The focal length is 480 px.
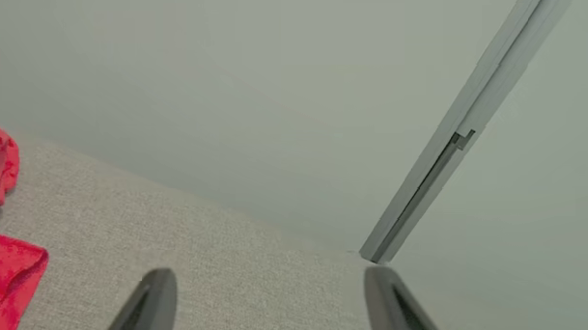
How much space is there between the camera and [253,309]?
0.31 m

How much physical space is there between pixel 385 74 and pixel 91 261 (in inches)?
19.47

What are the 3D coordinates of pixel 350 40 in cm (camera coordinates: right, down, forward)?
(7.3, -16.3, 64.7)

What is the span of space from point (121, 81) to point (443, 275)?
1.978ft

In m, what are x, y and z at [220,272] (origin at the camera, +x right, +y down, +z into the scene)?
(-0.053, 0.077, 0.335)

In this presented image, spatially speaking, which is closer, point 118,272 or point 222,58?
point 118,272

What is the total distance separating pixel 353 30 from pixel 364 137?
0.15 m

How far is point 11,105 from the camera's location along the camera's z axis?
2.080 feet

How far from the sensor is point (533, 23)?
666mm

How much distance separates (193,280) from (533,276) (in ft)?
2.34

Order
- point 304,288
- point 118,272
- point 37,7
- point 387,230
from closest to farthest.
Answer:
point 118,272, point 304,288, point 37,7, point 387,230

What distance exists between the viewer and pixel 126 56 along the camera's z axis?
0.63 meters

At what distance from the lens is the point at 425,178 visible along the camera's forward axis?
2.467 ft

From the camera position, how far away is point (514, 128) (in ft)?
2.39

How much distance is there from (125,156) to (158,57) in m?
0.15

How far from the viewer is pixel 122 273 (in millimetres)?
286

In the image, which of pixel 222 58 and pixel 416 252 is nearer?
pixel 222 58

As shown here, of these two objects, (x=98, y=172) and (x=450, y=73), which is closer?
(x=98, y=172)

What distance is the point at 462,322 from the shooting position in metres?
0.44

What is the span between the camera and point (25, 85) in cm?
62.6

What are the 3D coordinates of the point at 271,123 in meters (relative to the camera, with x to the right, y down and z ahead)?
(-0.033, -0.058, 0.681)

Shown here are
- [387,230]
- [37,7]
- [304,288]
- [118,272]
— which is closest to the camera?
[118,272]

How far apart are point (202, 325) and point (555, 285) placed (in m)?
0.77
